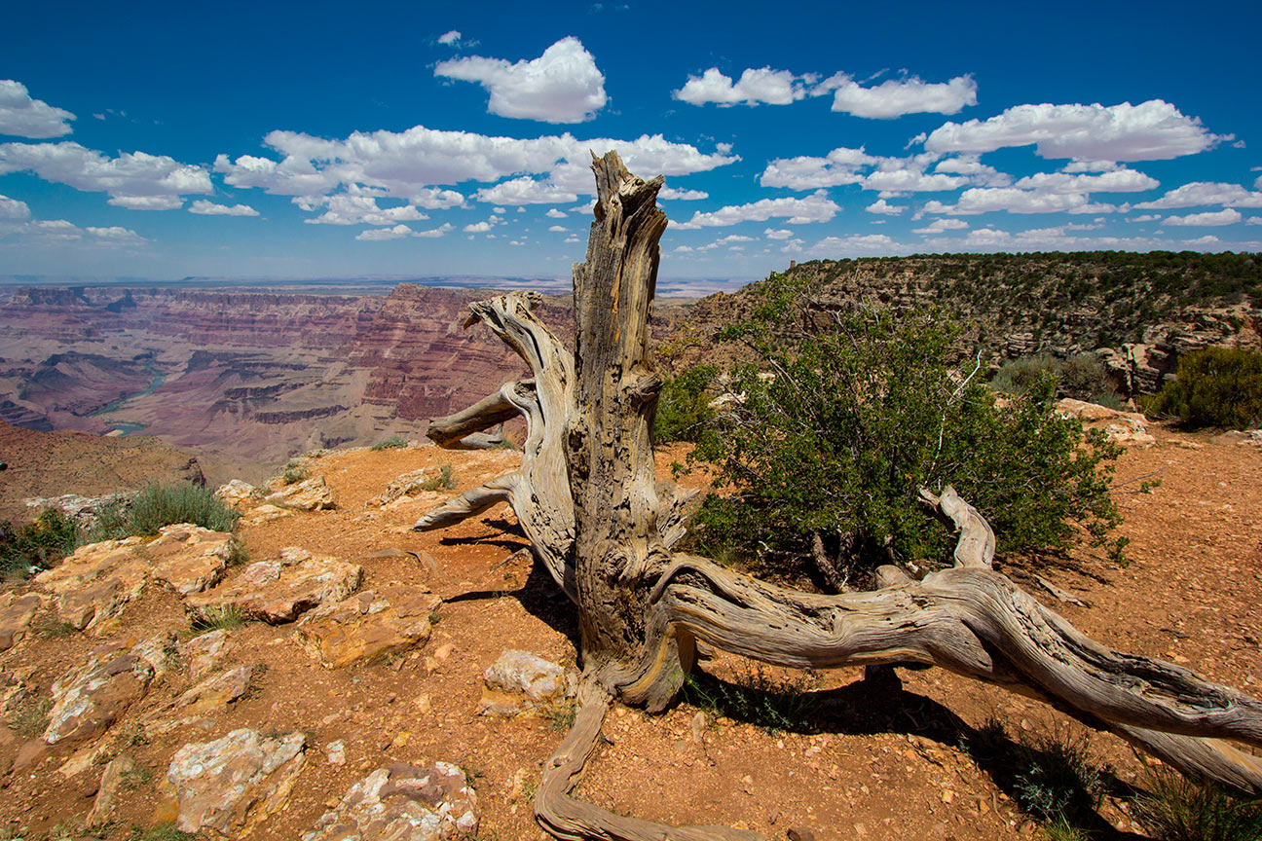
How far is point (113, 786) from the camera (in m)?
2.834
